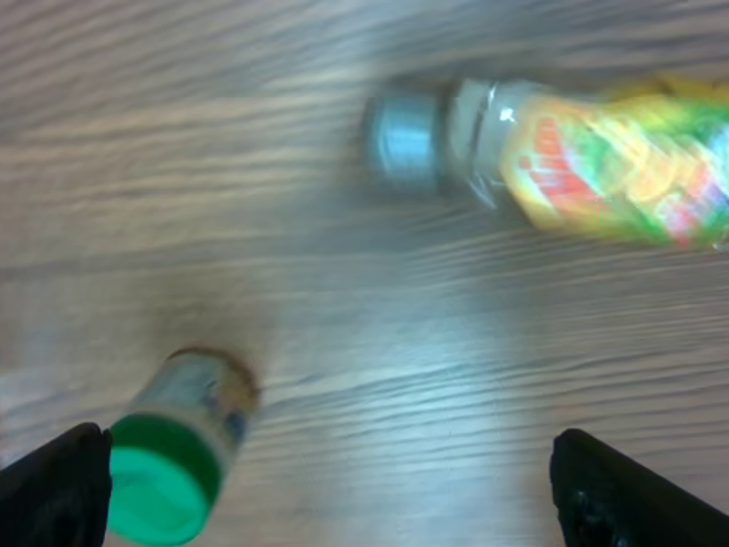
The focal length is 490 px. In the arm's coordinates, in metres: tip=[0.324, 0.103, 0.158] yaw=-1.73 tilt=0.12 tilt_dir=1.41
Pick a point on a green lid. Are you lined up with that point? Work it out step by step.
Green lid: pixel (167, 476)
Going straight down, the gripper lands at: (385, 204)
Error right in the picture ~ -0.090 m
Error up in the picture ~ -0.107 m
Picture right, in the arm's axes = (cos(yaw), sin(yaw)) = (cos(-1.73), sin(-1.73)) = (-0.159, -0.987)
Picture up, in the arm's axes = (-sin(yaw), cos(yaw)) = (0.987, -0.159)
Move = error right * picture right + error up * picture up = -0.090 * (-0.159, -0.987) + (-0.107) * (0.987, -0.159) = (-0.091, 0.106) m
Target = tip + move = (0.324, 0.103) + (-0.091, 0.106) = (0.233, 0.209) m
Length of the move = sqrt((-0.091)**2 + 0.106**2) = 0.140 m
Lined up (within 0.02 m)? 0.140 >= 0.02, so no
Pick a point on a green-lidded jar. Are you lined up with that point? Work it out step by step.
Green-lidded jar: pixel (181, 432)
Going straight down, the gripper lands at: (385, 204)
Error right in the picture ~ -0.090 m
Error up in the picture ~ -0.096 m
Picture right, in the arm's axes = (cos(yaw), sin(yaw)) = (cos(-1.73), sin(-1.73)) = (-0.159, -0.987)
Picture up, in the arm's axes = (-sin(yaw), cos(yaw)) = (0.987, -0.159)
Move = error right * picture right + error up * picture up = -0.090 * (-0.159, -0.987) + (-0.096) * (0.987, -0.159) = (-0.080, 0.104) m
Target = tip + move = (0.324, 0.103) + (-0.080, 0.104) = (0.244, 0.207) m
Length of the move = sqrt((-0.080)**2 + 0.104**2) = 0.131 m
Lined up (within 0.02 m)? 0.131 >= 0.02, so no
